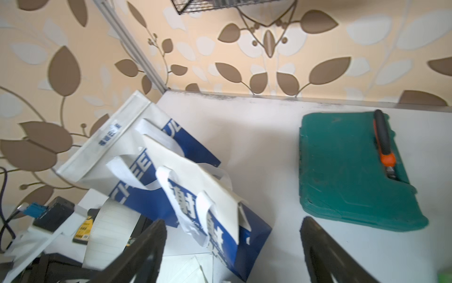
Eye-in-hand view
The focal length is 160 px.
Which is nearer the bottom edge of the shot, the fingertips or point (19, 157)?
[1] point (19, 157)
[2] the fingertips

2

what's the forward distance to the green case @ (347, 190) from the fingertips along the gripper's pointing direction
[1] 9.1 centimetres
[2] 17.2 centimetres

2

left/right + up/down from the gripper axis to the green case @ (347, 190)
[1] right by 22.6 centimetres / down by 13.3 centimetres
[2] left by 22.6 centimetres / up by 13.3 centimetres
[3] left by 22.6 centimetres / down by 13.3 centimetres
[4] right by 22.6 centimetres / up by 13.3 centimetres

1

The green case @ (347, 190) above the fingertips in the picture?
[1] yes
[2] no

1

